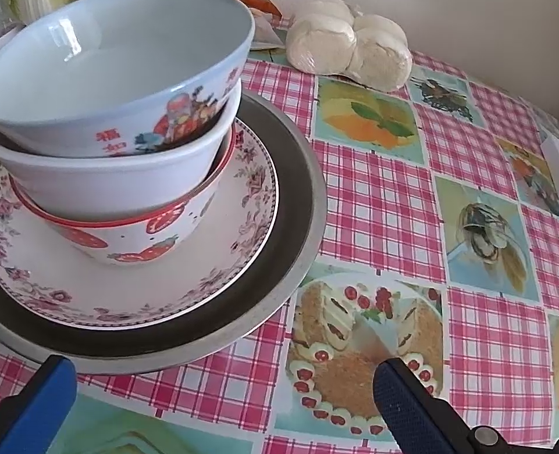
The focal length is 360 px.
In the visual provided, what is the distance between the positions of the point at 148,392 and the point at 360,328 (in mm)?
139

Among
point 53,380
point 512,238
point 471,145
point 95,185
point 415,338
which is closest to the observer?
point 53,380

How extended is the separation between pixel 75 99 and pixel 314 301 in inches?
7.18

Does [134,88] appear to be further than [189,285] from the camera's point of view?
No

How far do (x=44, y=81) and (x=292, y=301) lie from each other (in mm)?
191

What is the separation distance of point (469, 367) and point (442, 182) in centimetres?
17.6

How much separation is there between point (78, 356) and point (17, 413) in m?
0.070

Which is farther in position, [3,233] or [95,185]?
[3,233]

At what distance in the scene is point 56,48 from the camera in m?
0.131

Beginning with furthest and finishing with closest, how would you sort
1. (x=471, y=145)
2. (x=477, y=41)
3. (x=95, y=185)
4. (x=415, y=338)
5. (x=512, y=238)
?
(x=477, y=41)
(x=471, y=145)
(x=512, y=238)
(x=415, y=338)
(x=95, y=185)

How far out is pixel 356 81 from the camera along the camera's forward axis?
1.294 feet

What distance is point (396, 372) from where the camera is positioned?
9.6cm

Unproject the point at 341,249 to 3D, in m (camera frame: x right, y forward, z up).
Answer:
(0.045, 0.258, -0.016)

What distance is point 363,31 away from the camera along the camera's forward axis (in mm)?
354

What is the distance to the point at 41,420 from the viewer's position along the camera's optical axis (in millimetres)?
67

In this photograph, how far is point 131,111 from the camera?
0.090m

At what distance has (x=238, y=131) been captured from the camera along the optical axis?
0.233 m

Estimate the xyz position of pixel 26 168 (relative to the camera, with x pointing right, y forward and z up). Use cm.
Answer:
(-8.3, 9.7, 2.2)

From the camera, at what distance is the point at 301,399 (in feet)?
0.629

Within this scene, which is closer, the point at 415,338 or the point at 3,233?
the point at 3,233

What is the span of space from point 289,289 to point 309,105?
0.800 feet

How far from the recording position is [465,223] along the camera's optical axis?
0.299 meters

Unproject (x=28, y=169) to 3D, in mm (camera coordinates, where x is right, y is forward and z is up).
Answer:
(-83, 97, 21)
